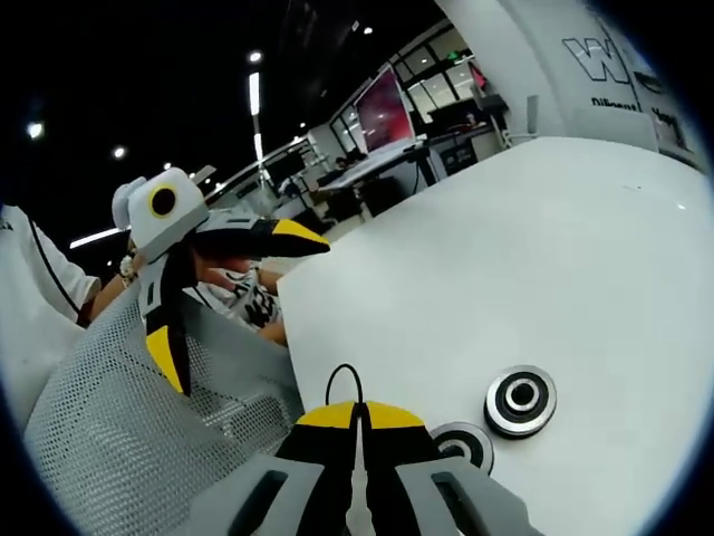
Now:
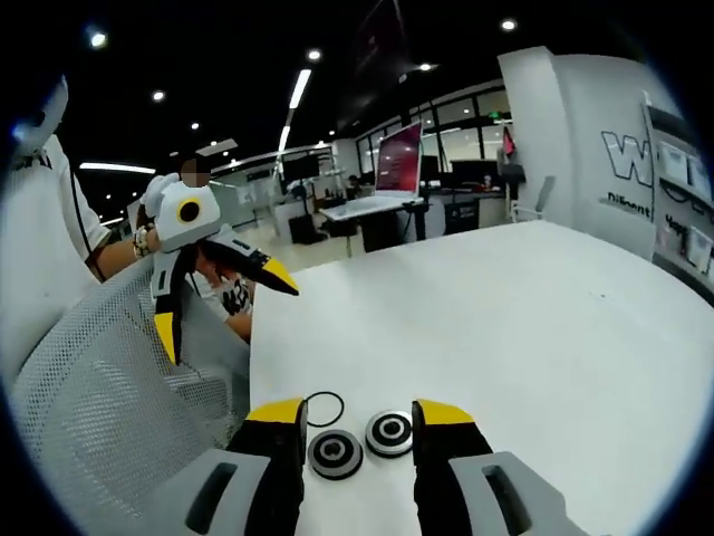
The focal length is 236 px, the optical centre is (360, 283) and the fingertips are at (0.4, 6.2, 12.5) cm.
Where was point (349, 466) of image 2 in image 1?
[486, 465]
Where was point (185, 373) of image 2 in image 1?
[224, 406]
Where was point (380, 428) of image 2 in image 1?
[507, 396]
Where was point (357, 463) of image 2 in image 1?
[491, 460]
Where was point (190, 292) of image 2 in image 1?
[197, 306]
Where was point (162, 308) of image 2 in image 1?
[155, 327]
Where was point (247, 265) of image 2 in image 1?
[253, 239]
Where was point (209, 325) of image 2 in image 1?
[234, 340]
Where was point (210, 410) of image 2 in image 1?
[267, 436]
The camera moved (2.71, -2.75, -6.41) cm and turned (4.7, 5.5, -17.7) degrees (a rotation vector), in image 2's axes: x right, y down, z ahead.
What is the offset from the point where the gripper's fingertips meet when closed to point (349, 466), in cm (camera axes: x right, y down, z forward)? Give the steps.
Same point in image 1: (486, 465)
Lens distortion: too large to triangulate
Depth ~ 13.7 cm
Right of the camera ~ -0.8 cm
Down from the camera ~ 13.6 cm
From the fingertips = (right, down, depth) - fingertips = (-0.8, 13.6, 13.7) - (0.4, 6.2, 12.5) = (-1.2, 7.4, 1.2) cm
Would the fingertips close on that exact spot? no
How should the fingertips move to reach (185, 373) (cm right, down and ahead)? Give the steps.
Same point in image 1: (224, 406)
Lens distortion: too large to triangulate
Depth ~ 18.3 cm
Right of the camera ~ -18.1 cm
Down from the camera ~ 9.3 cm
From the fingertips = (right, down, depth) - fingertips = (-18.1, 9.3, 18.3) - (0.4, 6.2, 12.5) = (-18.5, 3.1, 5.8) cm
Would the fingertips close on that exact spot? no
